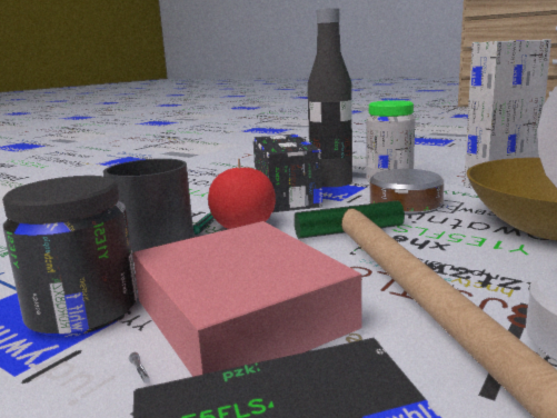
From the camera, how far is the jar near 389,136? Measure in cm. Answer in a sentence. That's 61.3 cm.
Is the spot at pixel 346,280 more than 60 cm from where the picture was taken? No
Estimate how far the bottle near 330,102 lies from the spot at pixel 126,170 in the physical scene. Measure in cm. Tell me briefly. Around 27.9 cm, point to point.
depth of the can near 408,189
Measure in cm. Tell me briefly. About 52.3 cm.
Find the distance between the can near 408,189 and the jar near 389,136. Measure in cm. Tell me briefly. Somewhere around 11.5 cm.
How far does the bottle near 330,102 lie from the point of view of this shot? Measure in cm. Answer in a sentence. I'd say 62.5 cm.
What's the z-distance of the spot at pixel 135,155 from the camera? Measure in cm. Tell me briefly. Somewhere near 95.4 cm.
